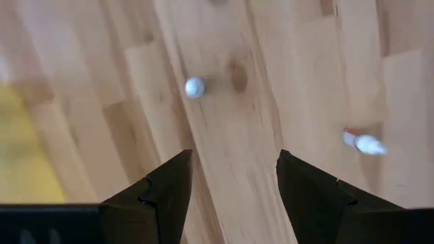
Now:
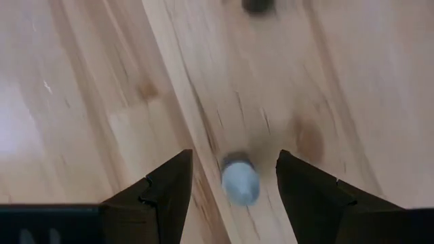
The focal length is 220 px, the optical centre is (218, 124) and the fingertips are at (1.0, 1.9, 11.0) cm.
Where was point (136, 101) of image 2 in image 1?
[141, 42]
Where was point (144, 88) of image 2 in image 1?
[146, 35]
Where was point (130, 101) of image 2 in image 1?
[137, 42]
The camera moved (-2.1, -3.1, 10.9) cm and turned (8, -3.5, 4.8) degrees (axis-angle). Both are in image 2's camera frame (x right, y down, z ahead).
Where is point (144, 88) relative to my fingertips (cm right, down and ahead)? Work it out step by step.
Match in image 1: (146, 35)
Lens distortion: small
Corrected for the turn = (146, 35) rotated by (-8, 3.5, -4.8) degrees = (158, 76)
Parallax in x = 158 - 144 = 14 px
Pixels from centre = 158 - 218 = -60 px
Depth = (focal length * move right - pixels from centre * move ahead) / parallax = (220 * (-2.1) - (-60) * 10.9) / 14 = (-462 - (-654)) / 14 = 192 / 14 = 13.7 cm
Right of the camera = (x - centre x) * depth / focal length = (144 - 218) * 13.7 / 220 = -4.6 cm
Down from the camera = (y - centre y) * depth / focal length = (88 - 124) * 13.7 / 220 = -2.2 cm
Offset = (right, down, depth) - fingertips = (-4.6, -2.2, 13.7) - (1.0, 1.9, 11.0) = (-5.6, -4.1, 2.7) cm
Between the fingers? no
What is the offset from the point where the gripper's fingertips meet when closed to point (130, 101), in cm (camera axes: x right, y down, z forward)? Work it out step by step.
Match in image 1: (137, 42)
Lens distortion: small
Corrected for the turn = (137, 42) rotated by (-8, 3.5, -4.8) degrees = (150, 83)
Parallax in x = 150 - 130 = 20 px
Pixels from centre = 150 - 218 = -68 px
Depth = (focal length * move right - pixels from centre * move ahead) / parallax = (220 * (-2.1) - (-68) * 10.9) / 20 = (-462 - (-741.2)) / 20 = 279.2 / 20 = 14.0 cm
Right of the camera = (x - centre x) * depth / focal length = (130 - 218) * 14.0 / 220 = -5.6 cm
Down from the camera = (y - centre y) * depth / focal length = (101 - 124) * 14.0 / 220 = -1.5 cm
Offset = (right, down, depth) - fingertips = (-5.6, -1.5, 14.0) - (1.0, 1.9, 11.0) = (-6.6, -3.4, 3.0) cm
Between the fingers? no
